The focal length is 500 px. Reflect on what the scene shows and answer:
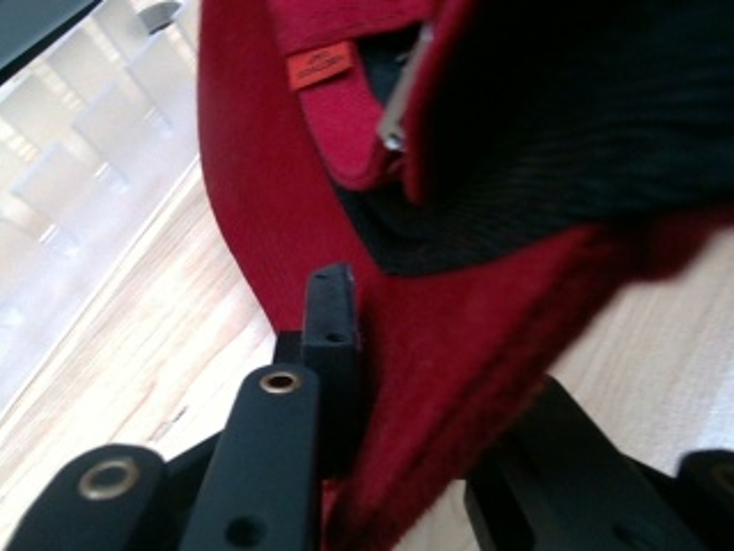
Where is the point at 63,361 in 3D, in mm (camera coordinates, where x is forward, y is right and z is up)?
(220, -143, -40)

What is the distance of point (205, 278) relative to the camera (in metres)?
0.23

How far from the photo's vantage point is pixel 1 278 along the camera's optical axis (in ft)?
0.63

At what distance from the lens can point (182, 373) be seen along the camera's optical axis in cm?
20.5

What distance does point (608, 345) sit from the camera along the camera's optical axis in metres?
0.18

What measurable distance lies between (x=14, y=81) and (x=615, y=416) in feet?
1.00

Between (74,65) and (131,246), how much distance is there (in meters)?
0.11

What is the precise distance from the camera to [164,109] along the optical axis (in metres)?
0.24

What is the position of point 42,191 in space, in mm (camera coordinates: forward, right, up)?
(199, -139, 36)

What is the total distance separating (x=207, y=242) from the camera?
0.791 ft

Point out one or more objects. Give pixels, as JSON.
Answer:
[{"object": "red fabric", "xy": [478, 345]}, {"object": "small orange label", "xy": [319, 67]}]

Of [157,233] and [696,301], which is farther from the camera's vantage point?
[157,233]

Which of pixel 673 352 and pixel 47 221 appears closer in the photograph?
pixel 673 352

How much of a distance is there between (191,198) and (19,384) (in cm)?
12.1

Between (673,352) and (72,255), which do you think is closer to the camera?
(673,352)

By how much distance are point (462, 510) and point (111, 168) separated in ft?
0.68

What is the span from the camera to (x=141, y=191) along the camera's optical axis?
244 mm

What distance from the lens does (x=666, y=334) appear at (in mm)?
176
